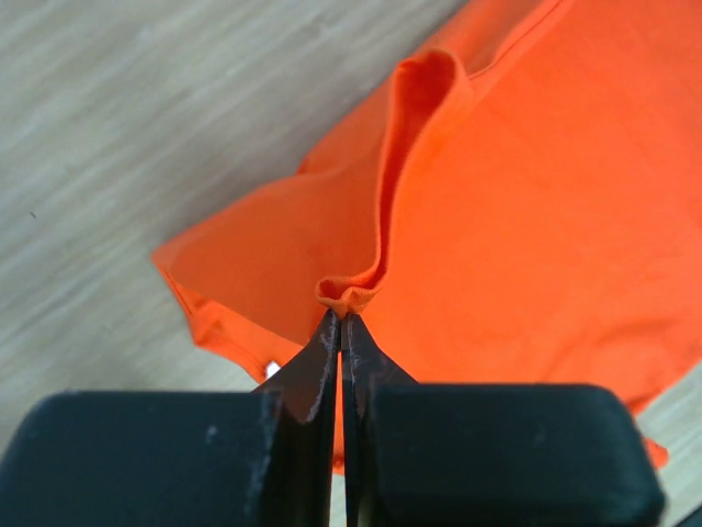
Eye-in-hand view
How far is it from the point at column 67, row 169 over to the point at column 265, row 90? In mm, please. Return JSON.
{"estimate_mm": 146}
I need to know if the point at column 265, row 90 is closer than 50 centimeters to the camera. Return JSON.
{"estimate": true}
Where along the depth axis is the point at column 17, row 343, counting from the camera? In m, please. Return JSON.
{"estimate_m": 0.300}
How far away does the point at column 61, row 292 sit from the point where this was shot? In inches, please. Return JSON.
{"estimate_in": 11.8}
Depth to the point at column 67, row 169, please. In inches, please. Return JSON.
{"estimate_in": 11.4}
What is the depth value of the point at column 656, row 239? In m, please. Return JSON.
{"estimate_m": 0.360}
